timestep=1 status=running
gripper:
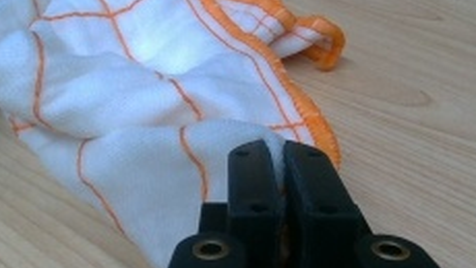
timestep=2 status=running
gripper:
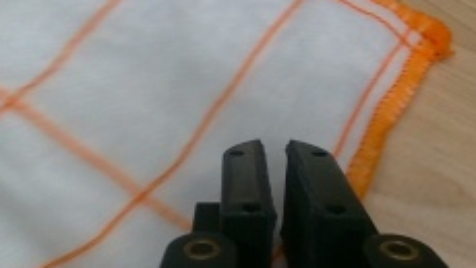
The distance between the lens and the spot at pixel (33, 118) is 0.124 m.
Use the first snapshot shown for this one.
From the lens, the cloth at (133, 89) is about 0.155 m away.
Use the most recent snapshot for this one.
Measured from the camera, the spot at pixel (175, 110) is 0.130 m away.
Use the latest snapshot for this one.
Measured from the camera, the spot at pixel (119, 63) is 0.136 m away.
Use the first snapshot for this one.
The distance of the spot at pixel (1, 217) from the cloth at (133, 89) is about 0.070 m.
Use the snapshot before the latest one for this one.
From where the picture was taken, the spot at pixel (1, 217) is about 0.162 m away.
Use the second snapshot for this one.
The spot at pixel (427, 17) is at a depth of 0.156 m.
